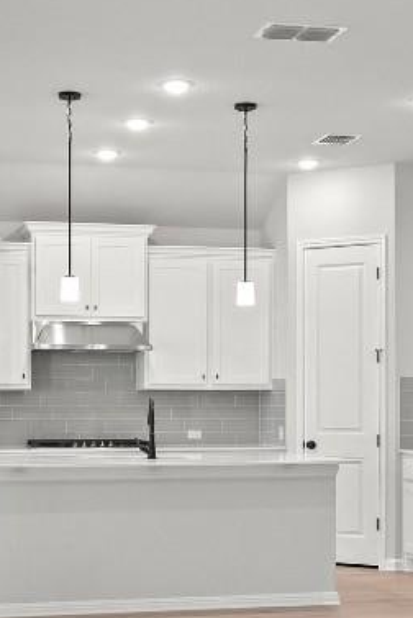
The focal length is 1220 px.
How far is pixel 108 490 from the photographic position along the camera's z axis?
684 cm

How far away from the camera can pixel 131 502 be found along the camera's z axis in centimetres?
688

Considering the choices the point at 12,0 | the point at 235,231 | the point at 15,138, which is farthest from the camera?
the point at 235,231

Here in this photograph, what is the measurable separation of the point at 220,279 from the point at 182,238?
622 millimetres

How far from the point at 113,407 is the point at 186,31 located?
14.4ft

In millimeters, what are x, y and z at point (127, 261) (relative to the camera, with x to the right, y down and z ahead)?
(-603, -358, 9300)

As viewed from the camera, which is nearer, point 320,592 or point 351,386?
point 320,592

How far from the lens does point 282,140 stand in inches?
322

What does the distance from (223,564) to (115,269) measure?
2.98 m

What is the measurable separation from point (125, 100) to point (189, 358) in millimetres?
2845

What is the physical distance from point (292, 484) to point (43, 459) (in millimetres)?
1478

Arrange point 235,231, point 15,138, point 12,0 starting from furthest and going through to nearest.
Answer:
point 235,231 → point 15,138 → point 12,0

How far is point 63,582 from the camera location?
22.2ft

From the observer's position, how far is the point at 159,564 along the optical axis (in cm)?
691

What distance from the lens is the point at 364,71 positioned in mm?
6546

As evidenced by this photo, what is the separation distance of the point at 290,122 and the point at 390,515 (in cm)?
291

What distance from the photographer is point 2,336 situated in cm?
906

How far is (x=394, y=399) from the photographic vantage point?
28.8 ft

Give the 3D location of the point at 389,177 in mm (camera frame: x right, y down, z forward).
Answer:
(1306, -932, 8927)

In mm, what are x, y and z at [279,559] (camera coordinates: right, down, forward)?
(429, 1468, 7097)

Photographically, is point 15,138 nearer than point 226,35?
No

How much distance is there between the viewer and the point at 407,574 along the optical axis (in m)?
8.48

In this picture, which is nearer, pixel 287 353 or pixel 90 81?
pixel 90 81
